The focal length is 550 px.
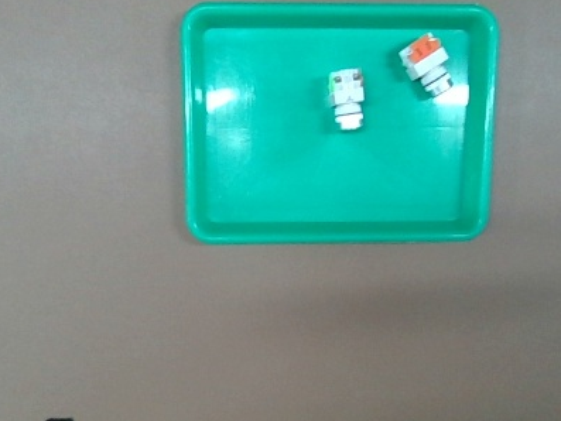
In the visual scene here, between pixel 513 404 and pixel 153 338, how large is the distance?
455 millimetres

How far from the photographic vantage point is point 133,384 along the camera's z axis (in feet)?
2.09

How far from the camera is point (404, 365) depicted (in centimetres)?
65.9

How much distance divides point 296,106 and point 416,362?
338mm

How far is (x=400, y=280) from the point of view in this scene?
0.65m

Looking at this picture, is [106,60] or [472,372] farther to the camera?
[472,372]

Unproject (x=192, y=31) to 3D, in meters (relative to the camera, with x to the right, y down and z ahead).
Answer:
(-0.092, -0.186, 0.585)

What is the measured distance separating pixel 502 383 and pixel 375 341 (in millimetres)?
173

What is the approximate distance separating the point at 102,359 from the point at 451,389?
1.399ft

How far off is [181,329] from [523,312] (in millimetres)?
414

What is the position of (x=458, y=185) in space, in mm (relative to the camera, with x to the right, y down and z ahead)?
(206, -28, 641)

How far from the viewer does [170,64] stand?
607mm

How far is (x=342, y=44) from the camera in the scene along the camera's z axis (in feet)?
2.02

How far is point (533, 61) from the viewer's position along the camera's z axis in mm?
634

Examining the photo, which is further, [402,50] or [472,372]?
[472,372]

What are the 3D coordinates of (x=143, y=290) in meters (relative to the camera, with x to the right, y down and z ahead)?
(-0.159, 0.093, 0.628)

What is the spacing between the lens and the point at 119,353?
63.4 cm

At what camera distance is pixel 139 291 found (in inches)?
24.73

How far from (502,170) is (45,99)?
52.1cm

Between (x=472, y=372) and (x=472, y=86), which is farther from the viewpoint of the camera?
(x=472, y=372)

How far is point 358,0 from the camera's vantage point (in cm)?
61.5
